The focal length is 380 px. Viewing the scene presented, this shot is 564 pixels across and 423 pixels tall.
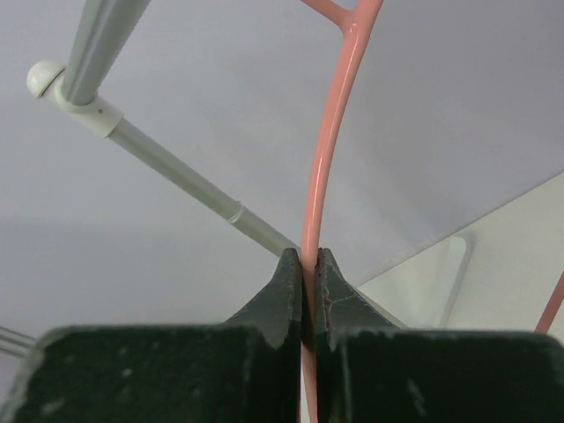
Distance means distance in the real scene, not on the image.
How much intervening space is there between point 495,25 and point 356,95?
0.579 ft

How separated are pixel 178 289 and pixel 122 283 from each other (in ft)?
0.332

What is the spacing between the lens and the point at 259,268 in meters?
0.696

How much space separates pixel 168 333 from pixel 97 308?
2.753ft

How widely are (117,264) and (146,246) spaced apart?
3.01 inches

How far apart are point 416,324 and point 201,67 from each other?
0.478 metres

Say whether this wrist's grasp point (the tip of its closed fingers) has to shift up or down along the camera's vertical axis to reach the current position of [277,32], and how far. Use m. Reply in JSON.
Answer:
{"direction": "up", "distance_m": 0.221}

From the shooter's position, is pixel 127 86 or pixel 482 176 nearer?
pixel 127 86

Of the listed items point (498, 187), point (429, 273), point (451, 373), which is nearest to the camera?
point (451, 373)

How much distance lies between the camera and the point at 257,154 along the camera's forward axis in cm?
54.1

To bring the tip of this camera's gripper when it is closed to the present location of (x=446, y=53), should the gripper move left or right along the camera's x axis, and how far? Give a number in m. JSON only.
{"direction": "right", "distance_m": 0.187}

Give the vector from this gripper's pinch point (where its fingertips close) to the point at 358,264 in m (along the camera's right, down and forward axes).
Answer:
(0.129, 0.080, 0.537)

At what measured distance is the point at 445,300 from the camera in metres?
0.550

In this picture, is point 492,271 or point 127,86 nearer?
point 127,86

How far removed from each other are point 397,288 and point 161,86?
0.480 m

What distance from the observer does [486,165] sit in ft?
1.772

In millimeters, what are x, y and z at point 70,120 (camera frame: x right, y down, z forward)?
(-271, -118, 514)

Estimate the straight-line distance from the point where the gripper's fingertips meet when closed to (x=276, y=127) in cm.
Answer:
38.7

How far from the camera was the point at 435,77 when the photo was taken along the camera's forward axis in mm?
461

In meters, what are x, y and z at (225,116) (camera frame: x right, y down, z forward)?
(-0.073, -0.124, 0.505)

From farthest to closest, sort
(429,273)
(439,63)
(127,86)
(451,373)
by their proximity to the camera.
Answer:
(429,273)
(127,86)
(439,63)
(451,373)

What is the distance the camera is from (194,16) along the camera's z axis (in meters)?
0.428

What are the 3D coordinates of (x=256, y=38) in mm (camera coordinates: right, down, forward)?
(-29, -199, 440)

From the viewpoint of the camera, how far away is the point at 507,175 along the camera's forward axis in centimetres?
55.1

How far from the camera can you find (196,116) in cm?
50.7

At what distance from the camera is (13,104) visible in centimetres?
50.1

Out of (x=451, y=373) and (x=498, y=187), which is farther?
(x=498, y=187)
